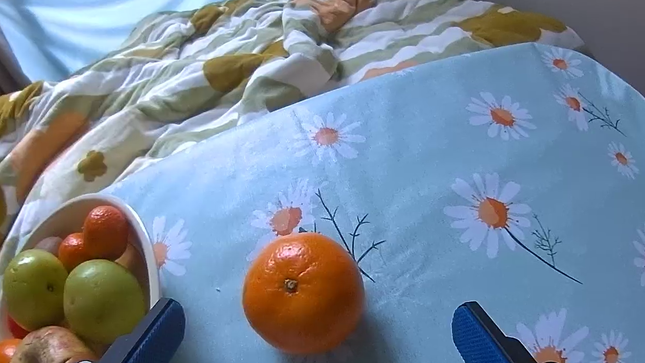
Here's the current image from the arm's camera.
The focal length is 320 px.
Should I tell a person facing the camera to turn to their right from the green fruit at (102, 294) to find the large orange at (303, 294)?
no
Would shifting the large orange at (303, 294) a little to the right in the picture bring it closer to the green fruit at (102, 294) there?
no
